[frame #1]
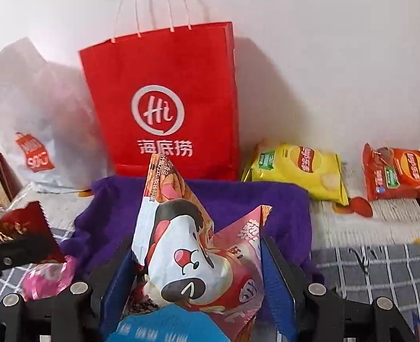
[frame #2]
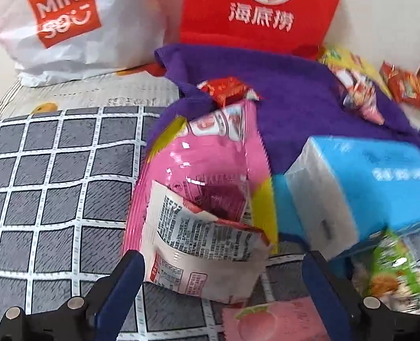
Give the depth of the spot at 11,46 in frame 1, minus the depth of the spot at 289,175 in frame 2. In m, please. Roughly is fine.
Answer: 0.06
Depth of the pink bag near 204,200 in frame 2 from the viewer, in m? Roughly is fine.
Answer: 0.13
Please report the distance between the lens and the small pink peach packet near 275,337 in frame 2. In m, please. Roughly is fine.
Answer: 0.11
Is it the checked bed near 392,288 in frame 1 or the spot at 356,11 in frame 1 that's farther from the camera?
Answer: spot at 356,11 in frame 1
